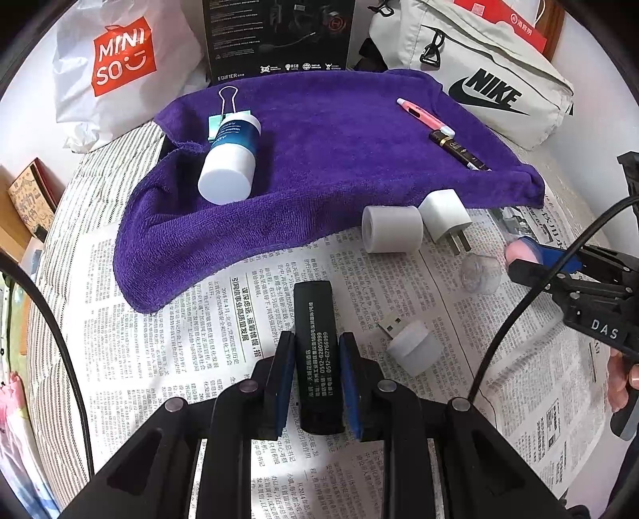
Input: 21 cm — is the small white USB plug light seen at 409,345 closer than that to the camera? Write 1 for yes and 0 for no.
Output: 1
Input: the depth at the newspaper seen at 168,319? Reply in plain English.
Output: The newspaper seen at 168,319 sits 12.6 cm from the camera.
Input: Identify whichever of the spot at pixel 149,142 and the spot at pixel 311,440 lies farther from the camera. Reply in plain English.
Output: As for the spot at pixel 149,142 and the spot at pixel 311,440, the farther away is the spot at pixel 149,142.
